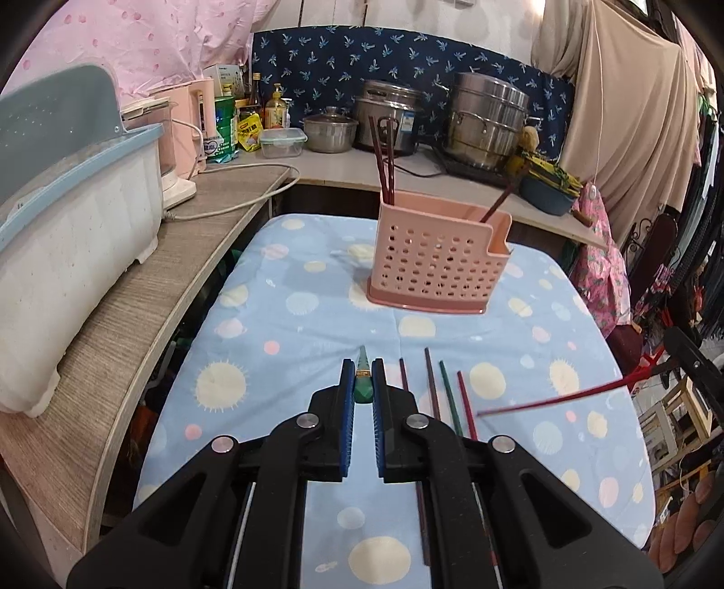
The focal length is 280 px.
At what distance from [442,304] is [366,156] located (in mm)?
670

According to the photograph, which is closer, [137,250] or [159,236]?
[137,250]

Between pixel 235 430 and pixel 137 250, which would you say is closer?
pixel 235 430

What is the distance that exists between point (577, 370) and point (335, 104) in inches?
49.30

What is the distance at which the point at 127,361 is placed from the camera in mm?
199

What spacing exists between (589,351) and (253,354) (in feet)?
1.72

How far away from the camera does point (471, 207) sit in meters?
0.35

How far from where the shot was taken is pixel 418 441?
68mm

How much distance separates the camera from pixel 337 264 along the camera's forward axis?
1.476ft

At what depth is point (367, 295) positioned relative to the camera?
403 millimetres

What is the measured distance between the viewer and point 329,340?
33.7cm

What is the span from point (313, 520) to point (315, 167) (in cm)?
76.4

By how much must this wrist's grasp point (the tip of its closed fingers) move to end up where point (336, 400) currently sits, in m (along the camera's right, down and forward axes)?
(-0.008, 0.001, -0.044)

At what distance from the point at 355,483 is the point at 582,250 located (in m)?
1.09

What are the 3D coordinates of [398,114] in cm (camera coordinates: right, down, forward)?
(11.9, -59.1, 78.0)

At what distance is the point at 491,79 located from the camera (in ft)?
1.95

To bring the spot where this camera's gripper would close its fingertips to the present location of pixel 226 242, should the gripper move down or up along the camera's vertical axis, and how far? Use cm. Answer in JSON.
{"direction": "up", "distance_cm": 11.0}

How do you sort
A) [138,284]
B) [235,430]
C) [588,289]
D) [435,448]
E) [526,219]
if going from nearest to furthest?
[435,448], [235,430], [138,284], [526,219], [588,289]

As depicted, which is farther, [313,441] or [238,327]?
[238,327]

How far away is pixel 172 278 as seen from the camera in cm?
29.3

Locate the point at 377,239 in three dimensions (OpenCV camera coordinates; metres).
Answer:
(0.018, -0.067, 0.339)

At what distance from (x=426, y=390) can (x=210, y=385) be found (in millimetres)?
246

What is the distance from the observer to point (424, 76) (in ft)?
2.86

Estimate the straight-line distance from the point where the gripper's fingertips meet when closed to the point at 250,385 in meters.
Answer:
0.20

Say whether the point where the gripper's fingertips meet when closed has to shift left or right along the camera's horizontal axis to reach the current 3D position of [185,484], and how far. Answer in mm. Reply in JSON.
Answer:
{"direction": "left", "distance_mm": 41}

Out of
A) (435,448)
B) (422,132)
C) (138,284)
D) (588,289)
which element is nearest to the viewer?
(435,448)

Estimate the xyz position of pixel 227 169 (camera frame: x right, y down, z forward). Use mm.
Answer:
(-340, -311, 588)
